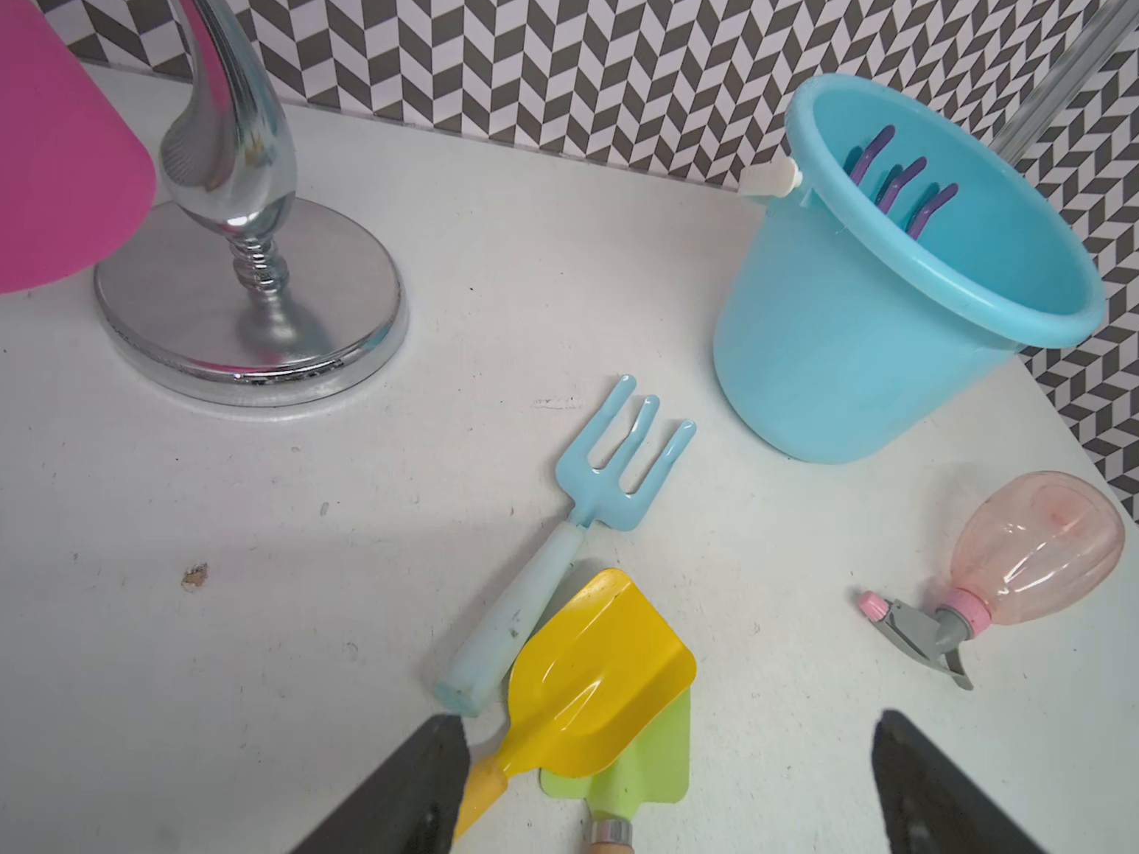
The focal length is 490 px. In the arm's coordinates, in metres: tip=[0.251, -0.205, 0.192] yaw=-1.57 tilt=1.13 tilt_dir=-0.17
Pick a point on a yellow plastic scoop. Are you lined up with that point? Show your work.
Yellow plastic scoop: at (595, 689)
Where the gripper would land if lowered vertically: (507, 776)
Error right in the picture ≈ 0.040 m
Error up in the picture ≈ 0.036 m
Picture right, in the arm's axes = (cos(yaw), sin(yaw)) = (cos(-1.57), sin(-1.57)) = (0.001, -1.000)
Picture up, in the arm's axes = (-sin(yaw), cos(yaw)) = (1.000, 0.001)
Move = error right × picture right + error up × picture up = 0.040 × (0.001, -1.000) + 0.036 × (1.000, 0.001) = (0.036, -0.040) m
New position = tip + move = (0.251, -0.205) + (0.036, -0.040) = (0.287, -0.245) m
Length of the move = √(0.036² + (-0.040)²) = 0.054 m
Lined up (within 0.02 m)? 0.054 ≥ 0.02, so no
